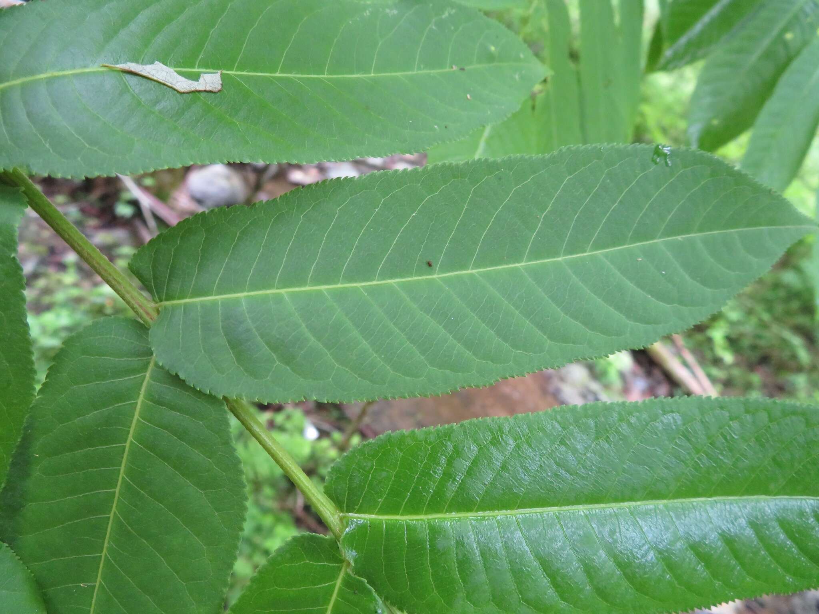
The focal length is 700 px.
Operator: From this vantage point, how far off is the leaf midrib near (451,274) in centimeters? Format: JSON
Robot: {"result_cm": 11.7}
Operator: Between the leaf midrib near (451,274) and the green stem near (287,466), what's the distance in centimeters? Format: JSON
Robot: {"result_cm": 4.4}
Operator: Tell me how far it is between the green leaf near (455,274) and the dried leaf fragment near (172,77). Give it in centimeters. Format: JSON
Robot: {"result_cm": 5.7}
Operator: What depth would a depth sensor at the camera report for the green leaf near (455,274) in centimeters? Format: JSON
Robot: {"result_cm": 11.7}
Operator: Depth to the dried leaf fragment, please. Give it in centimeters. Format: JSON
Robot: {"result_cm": 11.5}
